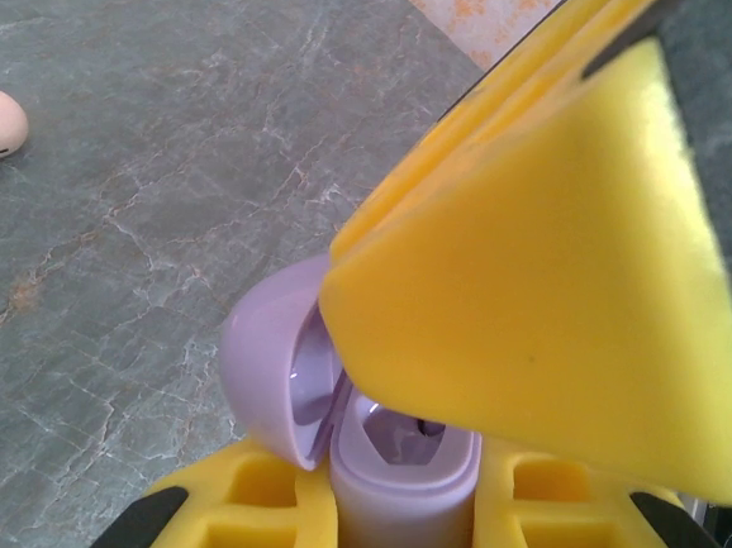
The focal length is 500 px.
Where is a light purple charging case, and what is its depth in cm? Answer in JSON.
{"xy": [403, 471], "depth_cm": 6.0}
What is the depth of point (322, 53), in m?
0.498
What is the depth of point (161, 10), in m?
0.424
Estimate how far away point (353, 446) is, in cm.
6.4
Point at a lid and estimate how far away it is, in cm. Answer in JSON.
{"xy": [285, 381], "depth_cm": 5.9}
